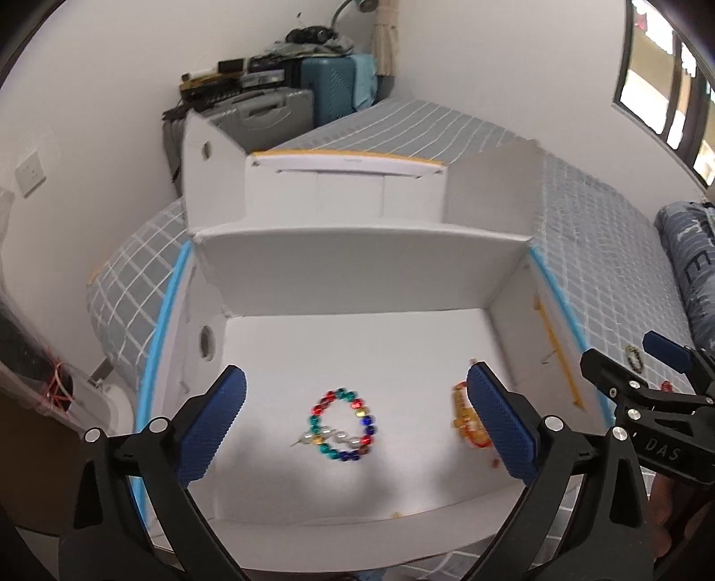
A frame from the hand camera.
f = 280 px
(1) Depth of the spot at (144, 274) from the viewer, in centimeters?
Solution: 31.0
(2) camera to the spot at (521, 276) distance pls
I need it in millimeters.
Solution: 264
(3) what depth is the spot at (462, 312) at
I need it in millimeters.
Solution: 327
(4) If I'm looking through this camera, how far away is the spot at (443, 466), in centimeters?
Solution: 21.2
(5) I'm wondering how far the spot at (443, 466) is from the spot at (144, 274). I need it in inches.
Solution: 17.5
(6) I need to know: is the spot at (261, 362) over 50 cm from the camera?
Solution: No.
